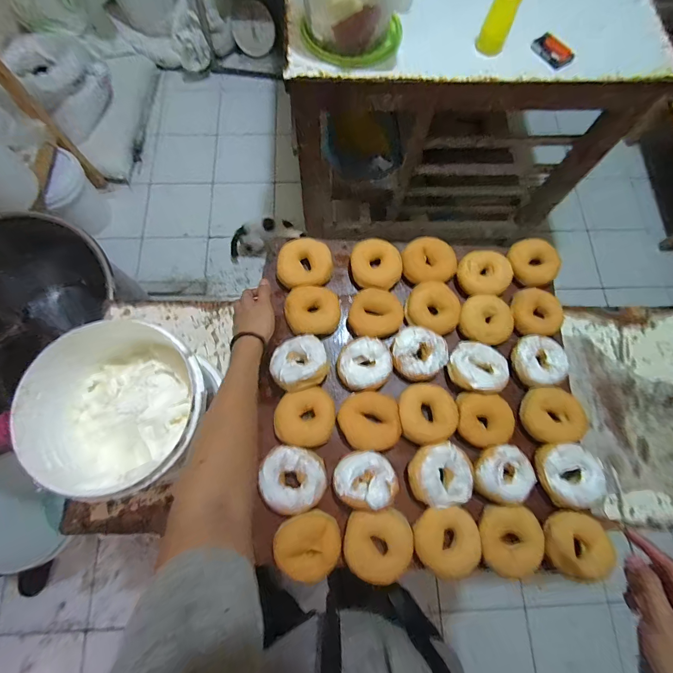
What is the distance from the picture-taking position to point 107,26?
1877 mm

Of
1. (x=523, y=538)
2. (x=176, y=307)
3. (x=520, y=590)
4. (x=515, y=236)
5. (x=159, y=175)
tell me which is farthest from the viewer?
(x=159, y=175)

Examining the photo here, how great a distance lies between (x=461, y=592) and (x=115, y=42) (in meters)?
3.190

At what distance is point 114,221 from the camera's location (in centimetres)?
167.2

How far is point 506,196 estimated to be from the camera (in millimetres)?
1441

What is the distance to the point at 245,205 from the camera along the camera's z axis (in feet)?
5.790

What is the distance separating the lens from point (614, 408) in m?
0.626

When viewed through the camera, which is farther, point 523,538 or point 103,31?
point 103,31

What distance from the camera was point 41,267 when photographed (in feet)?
3.769

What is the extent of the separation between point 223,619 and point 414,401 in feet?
1.383

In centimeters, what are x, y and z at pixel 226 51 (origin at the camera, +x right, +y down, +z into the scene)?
(-66.8, -173.5, 207.7)

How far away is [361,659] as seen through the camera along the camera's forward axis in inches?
16.82

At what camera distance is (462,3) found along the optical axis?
54.27 inches

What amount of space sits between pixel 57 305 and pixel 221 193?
3.175 feet

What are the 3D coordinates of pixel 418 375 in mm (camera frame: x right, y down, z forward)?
(143, 68, 595)

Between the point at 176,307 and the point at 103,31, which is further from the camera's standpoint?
the point at 103,31

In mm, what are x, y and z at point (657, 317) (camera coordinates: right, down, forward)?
(638, -37, 680)

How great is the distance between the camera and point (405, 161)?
125.8cm

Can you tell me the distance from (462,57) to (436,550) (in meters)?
1.833

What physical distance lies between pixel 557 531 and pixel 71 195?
2.045 m

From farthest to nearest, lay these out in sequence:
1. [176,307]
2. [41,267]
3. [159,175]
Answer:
1. [159,175]
2. [41,267]
3. [176,307]

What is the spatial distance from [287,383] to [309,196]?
99.1 cm
